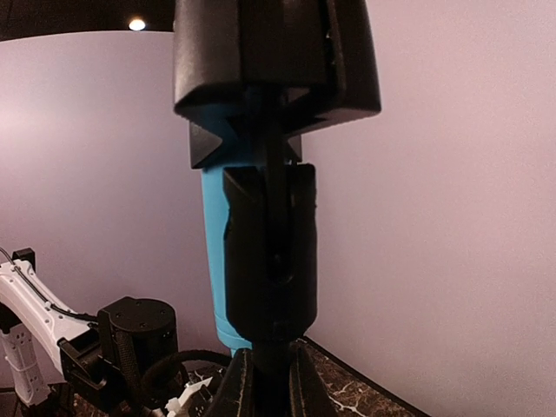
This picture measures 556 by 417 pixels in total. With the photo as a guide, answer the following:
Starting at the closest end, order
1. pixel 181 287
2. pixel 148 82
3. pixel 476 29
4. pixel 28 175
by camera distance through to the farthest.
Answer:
pixel 476 29 < pixel 28 175 < pixel 148 82 < pixel 181 287

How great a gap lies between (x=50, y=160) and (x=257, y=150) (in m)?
0.733

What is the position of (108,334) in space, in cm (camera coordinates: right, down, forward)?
(-13.8, 10.6, 21.4)

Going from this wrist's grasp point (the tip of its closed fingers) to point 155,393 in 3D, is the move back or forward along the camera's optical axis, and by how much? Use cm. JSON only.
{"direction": "forward", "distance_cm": 10.9}

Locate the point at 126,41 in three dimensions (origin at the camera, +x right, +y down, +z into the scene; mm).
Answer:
(-370, -434, 624)

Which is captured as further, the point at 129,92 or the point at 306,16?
the point at 129,92

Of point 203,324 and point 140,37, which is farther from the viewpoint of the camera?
point 203,324

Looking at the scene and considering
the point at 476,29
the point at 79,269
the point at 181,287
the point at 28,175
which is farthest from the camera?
the point at 181,287

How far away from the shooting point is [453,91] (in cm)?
42.7

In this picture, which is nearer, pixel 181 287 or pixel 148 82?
pixel 148 82

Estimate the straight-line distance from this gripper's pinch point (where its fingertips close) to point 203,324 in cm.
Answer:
78.3

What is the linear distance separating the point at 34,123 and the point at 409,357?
1.023 m

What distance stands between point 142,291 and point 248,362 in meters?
0.735

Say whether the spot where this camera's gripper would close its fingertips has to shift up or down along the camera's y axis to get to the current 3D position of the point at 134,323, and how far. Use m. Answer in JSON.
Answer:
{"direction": "down", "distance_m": 0.038}

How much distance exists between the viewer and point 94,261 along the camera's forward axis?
645 millimetres

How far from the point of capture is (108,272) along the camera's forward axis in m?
0.664

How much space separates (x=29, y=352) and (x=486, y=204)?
81.6 cm

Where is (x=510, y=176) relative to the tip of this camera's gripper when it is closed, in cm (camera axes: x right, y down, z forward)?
(37.6, -10.3, 26.6)

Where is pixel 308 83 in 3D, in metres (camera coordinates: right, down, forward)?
(0.007, -0.022, 0.049)

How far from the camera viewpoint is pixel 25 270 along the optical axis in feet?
0.980

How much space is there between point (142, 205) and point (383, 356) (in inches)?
27.61

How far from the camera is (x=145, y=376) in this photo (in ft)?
0.651

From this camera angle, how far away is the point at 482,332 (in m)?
0.408

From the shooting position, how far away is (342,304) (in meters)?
0.756

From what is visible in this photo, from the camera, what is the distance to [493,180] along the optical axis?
15.25 inches

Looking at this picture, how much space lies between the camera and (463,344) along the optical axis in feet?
1.448

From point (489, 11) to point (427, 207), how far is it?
0.380 metres
